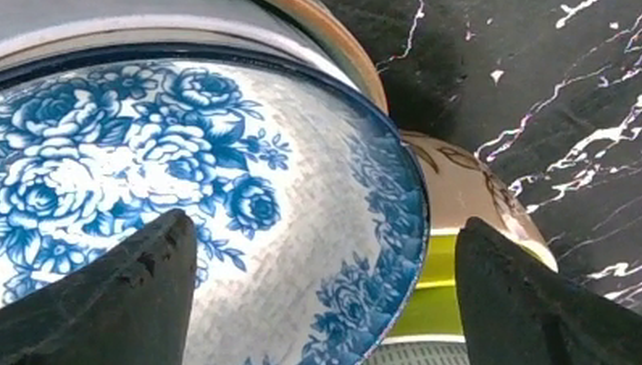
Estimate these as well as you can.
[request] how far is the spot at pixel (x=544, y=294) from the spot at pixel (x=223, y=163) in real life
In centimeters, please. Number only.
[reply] 9.6
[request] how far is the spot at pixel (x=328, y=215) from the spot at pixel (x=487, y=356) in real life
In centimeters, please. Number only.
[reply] 6.1
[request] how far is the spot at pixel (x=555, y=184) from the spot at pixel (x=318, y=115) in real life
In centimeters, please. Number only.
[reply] 20.2
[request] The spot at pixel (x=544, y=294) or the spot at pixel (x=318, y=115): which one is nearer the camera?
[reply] spot at pixel (x=544, y=294)
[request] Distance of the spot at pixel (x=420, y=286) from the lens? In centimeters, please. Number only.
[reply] 19.4
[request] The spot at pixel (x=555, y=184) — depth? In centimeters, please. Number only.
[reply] 31.8
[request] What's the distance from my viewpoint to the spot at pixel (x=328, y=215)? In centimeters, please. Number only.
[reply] 17.0
